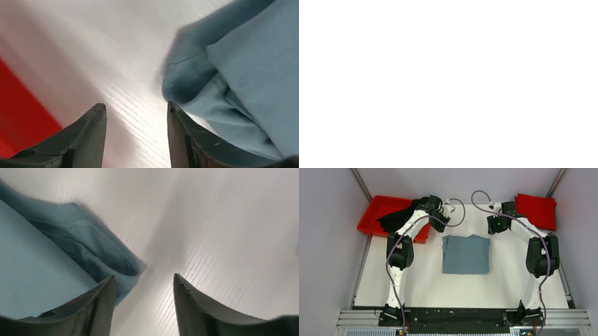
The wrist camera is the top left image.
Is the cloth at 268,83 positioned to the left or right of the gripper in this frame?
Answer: right
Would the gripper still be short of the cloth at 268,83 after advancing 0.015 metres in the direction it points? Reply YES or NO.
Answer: YES
